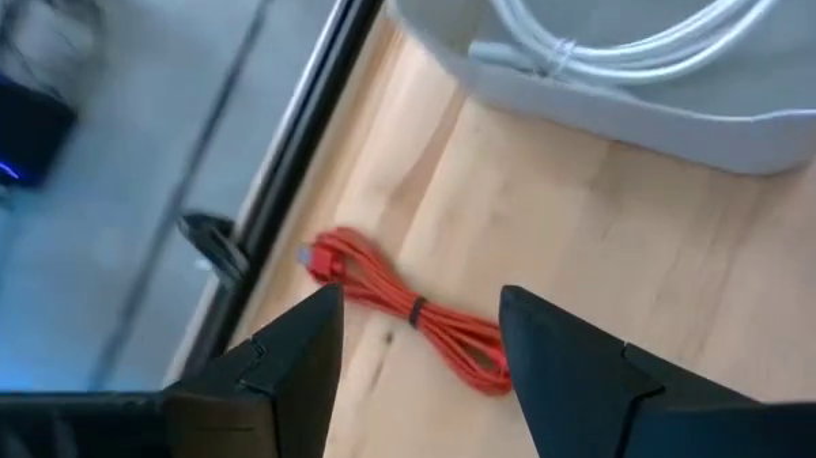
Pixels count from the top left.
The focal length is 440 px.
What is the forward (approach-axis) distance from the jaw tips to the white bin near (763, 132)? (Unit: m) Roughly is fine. approx. 0.07 meters
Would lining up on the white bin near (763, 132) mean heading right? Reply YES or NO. YES
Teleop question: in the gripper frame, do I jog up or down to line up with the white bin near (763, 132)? up
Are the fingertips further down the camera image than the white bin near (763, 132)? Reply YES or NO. YES
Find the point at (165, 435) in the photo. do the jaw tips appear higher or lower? higher
